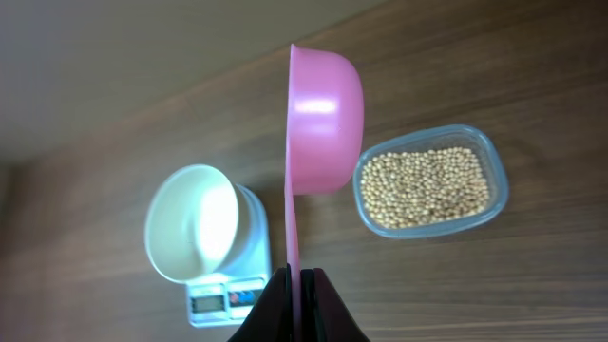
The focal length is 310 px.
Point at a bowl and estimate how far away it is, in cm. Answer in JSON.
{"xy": [454, 136], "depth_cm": 35.9}
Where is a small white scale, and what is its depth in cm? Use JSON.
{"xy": [222, 294], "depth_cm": 47.4}
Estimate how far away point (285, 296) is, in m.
0.073
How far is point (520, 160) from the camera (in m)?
0.380
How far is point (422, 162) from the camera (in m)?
0.386
